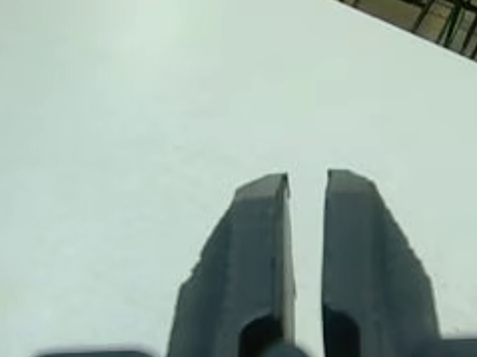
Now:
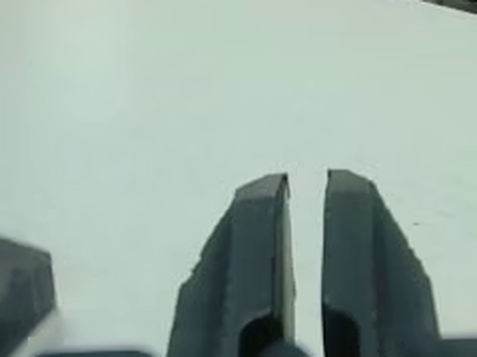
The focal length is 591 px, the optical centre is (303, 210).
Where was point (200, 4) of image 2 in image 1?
[230, 26]
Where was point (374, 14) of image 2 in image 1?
[400, 62]
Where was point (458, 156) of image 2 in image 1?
[439, 225]
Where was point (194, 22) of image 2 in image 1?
[218, 44]
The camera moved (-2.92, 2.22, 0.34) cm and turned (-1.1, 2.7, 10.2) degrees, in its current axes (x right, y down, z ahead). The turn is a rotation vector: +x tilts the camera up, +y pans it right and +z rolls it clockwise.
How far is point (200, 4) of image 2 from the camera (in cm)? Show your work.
Same point in image 1: (230, 26)
Lens distortion: small
With the camera's turn undone = (230, 26) rotated by (1.1, -2.7, -10.2) degrees = (168, 31)
Disparity in x = 168 - 200 = -32 px
Pixels from centre = 168 - 303 = -135 px
Depth = (focal length · move right - pixels from centre · move ahead) / disparity = (591 · (-2.92) - (-135) · 0.34) / (-32) = (-1725.72 - (-45.9)) / (-32) = -1679.82 / (-32) = 52.5 cm
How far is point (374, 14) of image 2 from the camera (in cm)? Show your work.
Same point in image 1: (400, 62)
Lens distortion: small
With the camera's turn undone = (400, 62) rotated by (1.1, -2.7, -10.2) degrees = (344, 38)
Disparity in x = 344 - 374 = -30 px
Pixels from centre = 344 - 303 = 41 px
Depth = (focal length · move right - pixels from centre · move ahead) / disparity = (591 · (-2.92) - 41 · 0.34) / (-30) = (-1725.72 - 13.94) / (-30) = -1739.66 / (-30) = 58.0 cm
